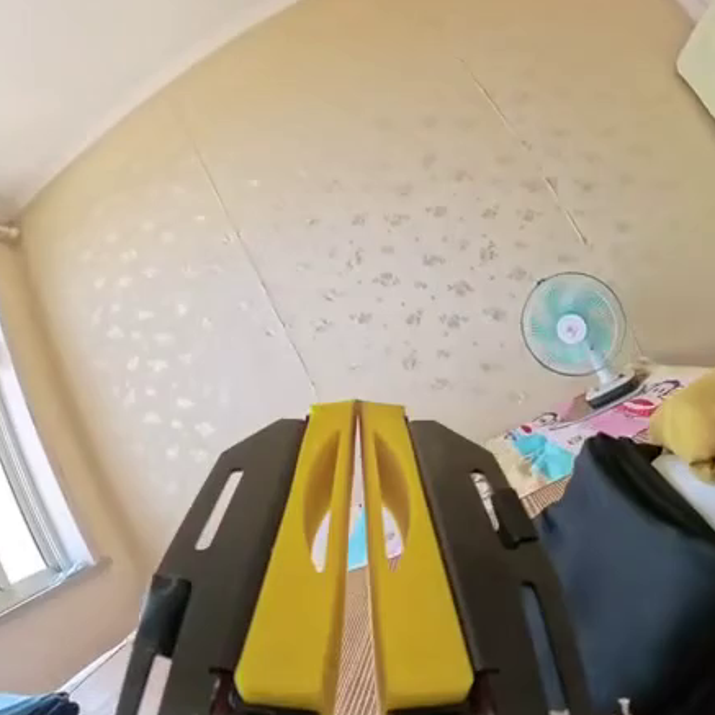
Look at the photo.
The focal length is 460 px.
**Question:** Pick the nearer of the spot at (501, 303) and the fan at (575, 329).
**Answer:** The fan at (575, 329) is closer.

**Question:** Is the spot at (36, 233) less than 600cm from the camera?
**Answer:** yes

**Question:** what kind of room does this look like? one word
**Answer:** bedroom

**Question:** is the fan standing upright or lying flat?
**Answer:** standing upright

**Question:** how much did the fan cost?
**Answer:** can't tell from the photo

